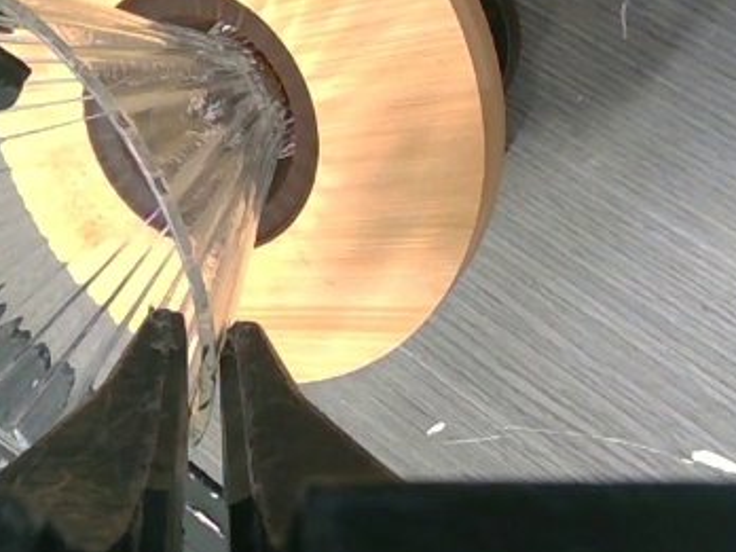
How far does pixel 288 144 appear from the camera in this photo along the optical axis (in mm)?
170

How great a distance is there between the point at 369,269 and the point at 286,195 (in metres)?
0.02

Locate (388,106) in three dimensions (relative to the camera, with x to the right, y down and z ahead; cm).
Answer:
(0.3, -2.9, 15.8)

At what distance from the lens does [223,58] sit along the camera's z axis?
6.34 inches

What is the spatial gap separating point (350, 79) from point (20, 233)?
0.258ft

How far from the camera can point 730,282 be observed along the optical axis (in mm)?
248

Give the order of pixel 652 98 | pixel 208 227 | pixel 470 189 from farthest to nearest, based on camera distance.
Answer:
1. pixel 652 98
2. pixel 470 189
3. pixel 208 227

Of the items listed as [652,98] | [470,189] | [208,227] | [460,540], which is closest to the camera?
[460,540]

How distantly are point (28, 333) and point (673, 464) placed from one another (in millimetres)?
189

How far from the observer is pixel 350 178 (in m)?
0.17

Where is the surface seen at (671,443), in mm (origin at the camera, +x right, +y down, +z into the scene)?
(84, 47, 276)

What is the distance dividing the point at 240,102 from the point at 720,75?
126 millimetres

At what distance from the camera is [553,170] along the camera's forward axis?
25.4 cm

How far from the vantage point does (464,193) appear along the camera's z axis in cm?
15.9

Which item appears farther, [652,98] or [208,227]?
[652,98]

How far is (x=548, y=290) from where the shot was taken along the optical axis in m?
0.27

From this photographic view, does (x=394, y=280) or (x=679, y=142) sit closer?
(x=394, y=280)

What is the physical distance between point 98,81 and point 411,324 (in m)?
0.08

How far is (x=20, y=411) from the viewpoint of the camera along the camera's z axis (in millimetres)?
171

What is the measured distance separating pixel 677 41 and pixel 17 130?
0.506 feet

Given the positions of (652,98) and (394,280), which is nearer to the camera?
(394,280)

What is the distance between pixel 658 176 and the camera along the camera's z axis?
0.798ft

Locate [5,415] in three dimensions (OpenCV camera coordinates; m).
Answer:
(-0.070, 0.027, 0.170)
